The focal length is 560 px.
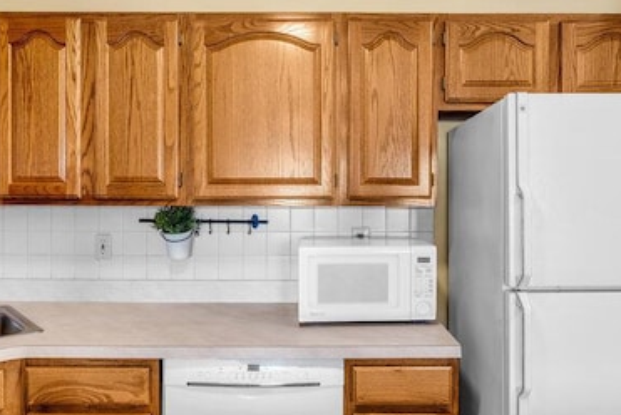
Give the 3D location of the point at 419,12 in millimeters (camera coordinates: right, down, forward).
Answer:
(457, -816, 2316)

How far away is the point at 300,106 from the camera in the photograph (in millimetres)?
2112

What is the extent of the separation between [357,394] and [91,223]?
1403mm

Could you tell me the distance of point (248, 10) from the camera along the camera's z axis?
2.42 metres

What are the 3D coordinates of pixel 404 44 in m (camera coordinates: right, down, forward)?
(0.36, -0.62, 2.09)

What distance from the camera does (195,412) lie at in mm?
1830

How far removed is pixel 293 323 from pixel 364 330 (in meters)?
0.29

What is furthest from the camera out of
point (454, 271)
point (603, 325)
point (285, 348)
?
point (454, 271)

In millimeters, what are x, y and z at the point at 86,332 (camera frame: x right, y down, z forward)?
(-779, 434, 2001)

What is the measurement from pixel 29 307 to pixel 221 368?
107 cm

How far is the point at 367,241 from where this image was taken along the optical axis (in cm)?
220

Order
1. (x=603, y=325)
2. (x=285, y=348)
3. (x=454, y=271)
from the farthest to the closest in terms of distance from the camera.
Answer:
(x=454, y=271), (x=285, y=348), (x=603, y=325)

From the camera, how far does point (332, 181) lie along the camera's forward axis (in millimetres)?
2116

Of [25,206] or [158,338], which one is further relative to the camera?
[25,206]

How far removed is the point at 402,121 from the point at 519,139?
67 centimetres

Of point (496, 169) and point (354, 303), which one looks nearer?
point (496, 169)

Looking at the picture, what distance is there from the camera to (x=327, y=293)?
6.65 feet

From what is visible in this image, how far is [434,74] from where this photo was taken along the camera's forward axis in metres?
2.10

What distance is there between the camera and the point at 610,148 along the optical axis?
1455 millimetres

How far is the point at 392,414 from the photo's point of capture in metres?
1.80

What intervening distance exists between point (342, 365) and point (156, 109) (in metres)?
1.15

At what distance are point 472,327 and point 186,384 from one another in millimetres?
965

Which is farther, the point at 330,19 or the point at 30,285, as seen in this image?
the point at 30,285
